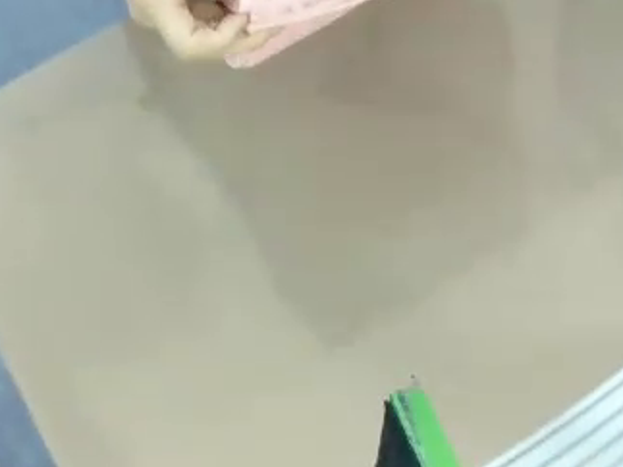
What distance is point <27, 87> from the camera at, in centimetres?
70.8 cm
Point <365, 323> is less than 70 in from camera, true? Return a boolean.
True
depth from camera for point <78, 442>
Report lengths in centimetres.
65.8 cm
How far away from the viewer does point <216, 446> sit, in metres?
0.668 m
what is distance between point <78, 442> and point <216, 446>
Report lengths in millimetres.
142 mm
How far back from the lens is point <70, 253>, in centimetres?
68.5 cm
